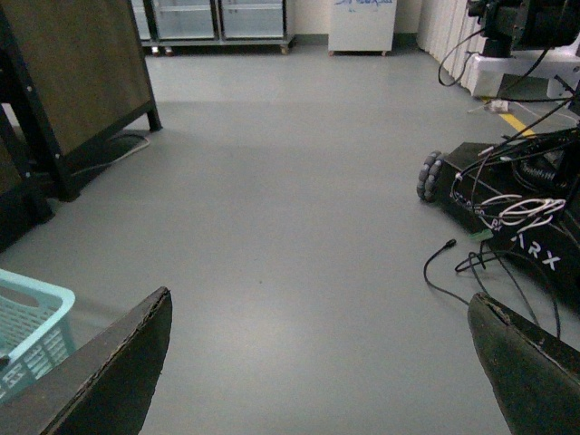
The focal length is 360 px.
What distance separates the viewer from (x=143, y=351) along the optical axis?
82 millimetres

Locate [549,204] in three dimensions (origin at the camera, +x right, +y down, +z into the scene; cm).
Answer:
(54.4, -3.7, 74.9)

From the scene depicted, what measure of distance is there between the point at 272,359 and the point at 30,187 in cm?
89.2

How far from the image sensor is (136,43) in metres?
1.541

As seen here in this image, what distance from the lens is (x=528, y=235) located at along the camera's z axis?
0.774 metres

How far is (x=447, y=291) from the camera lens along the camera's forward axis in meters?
0.811

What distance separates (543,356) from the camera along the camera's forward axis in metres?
0.074

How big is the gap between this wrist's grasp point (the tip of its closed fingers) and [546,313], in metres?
0.837

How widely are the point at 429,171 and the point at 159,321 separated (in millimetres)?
1071

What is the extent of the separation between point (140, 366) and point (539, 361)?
0.284 feet

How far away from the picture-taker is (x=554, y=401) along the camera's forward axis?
0.072 m

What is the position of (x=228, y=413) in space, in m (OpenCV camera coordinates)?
(-0.102, 0.320, 0.598)

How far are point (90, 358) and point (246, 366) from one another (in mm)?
647

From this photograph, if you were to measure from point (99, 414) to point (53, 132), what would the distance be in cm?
130.2

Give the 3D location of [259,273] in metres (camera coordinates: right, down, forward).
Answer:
(-0.074, 0.125, 0.878)

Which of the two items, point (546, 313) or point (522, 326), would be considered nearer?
point (522, 326)

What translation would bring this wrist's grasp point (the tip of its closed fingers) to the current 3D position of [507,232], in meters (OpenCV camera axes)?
(0.491, 0.002, 0.724)

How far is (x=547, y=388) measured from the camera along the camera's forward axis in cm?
7.3

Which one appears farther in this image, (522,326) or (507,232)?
(507,232)

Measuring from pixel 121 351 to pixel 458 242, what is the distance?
39.91 inches

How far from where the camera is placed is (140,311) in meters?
0.086

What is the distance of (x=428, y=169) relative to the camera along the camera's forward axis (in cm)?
105.6
